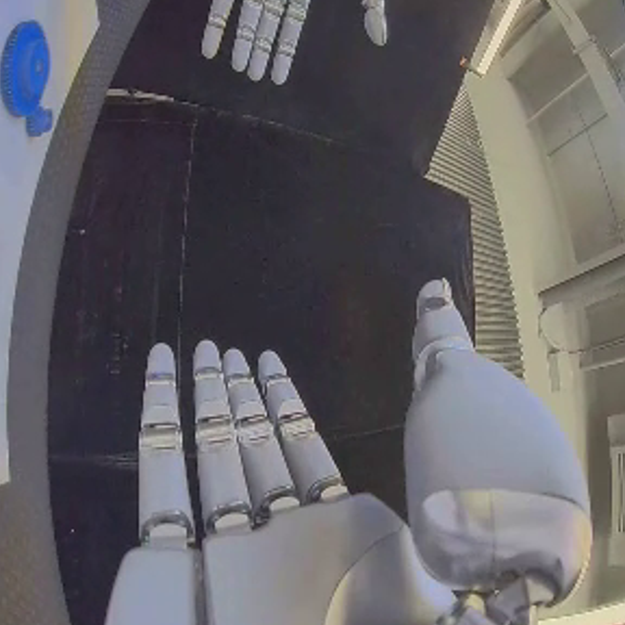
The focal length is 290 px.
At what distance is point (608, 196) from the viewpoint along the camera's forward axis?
4.601 ft

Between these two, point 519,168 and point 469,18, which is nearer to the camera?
point 469,18

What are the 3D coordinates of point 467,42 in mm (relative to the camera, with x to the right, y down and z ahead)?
(544, -821, 815)

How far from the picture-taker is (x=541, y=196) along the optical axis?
175.9 centimetres

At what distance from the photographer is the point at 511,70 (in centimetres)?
205.2

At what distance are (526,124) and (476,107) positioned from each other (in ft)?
2.637

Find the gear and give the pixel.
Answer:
[24, 74]

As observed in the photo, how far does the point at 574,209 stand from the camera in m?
1.734

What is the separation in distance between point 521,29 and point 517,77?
414 mm

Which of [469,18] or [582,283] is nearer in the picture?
[469,18]

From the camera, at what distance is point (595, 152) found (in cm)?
145.9

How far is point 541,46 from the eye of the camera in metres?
1.705

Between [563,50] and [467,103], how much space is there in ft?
3.864

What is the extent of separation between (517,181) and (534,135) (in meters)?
0.843

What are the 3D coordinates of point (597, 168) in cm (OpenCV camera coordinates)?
(216.3, -94.5, 146.5)

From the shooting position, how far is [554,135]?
183.5 cm

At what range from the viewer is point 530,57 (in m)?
1.872
